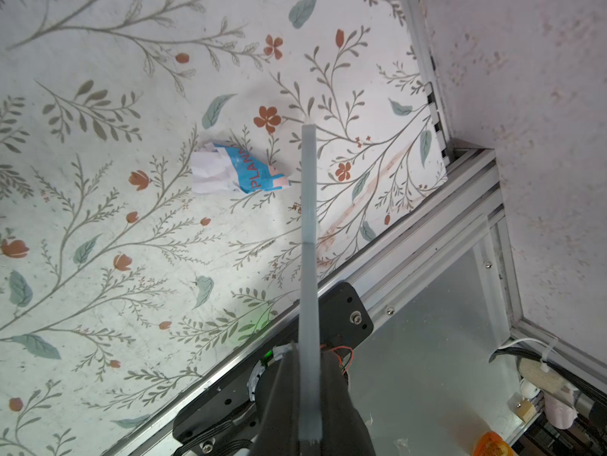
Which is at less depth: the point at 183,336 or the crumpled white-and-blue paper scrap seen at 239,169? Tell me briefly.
The crumpled white-and-blue paper scrap seen at 239,169 is closest.
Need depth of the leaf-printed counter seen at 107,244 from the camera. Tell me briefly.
It's 18.0 cm away.
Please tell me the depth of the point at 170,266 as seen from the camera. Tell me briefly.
Its depth is about 19.8 cm.
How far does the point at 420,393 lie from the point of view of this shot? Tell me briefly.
Maybe 35.1 cm.
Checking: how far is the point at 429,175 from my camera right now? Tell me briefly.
Estimated at 25.9 cm.
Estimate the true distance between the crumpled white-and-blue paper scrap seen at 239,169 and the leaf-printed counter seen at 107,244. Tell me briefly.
I get 10.2 cm.
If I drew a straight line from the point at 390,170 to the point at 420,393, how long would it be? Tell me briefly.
roughly 29.8 cm
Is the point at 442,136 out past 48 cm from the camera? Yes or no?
No
